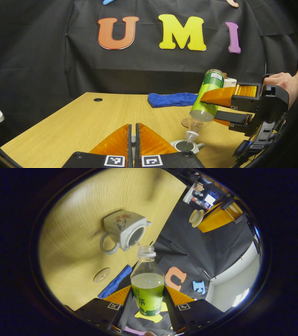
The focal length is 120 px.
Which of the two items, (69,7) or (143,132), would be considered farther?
(69,7)

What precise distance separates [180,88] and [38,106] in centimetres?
98.2

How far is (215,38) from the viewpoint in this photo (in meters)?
0.694

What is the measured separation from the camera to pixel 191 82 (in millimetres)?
759

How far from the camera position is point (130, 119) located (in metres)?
0.420

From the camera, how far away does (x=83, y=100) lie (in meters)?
0.568

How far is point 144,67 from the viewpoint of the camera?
2.422ft

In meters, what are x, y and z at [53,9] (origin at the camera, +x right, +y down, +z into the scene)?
(-0.687, -0.629, 0.446)

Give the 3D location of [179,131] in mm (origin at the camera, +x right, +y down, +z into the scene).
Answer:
(109, 182, 354)

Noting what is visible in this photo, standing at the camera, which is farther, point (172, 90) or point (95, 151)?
point (172, 90)

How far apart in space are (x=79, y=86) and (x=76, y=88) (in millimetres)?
45

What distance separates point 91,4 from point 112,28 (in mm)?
381

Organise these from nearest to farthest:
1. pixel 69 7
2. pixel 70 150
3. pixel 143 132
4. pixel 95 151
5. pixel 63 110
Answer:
pixel 95 151 → pixel 143 132 → pixel 70 150 → pixel 63 110 → pixel 69 7

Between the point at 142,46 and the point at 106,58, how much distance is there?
0.264 meters

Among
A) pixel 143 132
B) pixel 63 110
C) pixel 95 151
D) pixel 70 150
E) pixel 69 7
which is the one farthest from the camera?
pixel 69 7

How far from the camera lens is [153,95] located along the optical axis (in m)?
0.672

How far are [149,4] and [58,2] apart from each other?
0.743 m

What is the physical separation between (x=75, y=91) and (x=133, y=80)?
1.574 feet

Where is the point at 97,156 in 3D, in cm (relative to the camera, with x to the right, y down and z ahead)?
(-3.5, 6.3, 6.4)

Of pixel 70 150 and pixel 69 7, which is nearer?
pixel 70 150

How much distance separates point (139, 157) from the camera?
0.254 ft

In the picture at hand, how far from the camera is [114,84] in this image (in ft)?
2.491

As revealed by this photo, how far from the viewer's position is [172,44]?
2.355 feet
